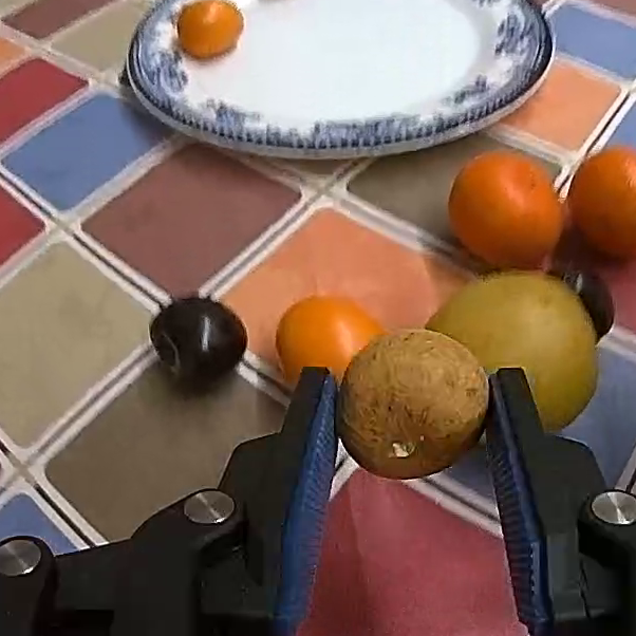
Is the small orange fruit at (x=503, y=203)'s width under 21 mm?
nope
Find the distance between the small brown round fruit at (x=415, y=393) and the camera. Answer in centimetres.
10.4 cm or so.
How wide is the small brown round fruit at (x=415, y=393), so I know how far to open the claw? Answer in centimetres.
Best guess: 2.6 cm.
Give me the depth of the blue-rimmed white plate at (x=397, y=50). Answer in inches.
Maybe 12.7 in.
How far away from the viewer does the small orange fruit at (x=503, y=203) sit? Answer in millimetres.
It's about 211 mm away.
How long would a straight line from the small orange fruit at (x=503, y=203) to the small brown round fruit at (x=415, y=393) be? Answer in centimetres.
Approximately 11.6 cm.
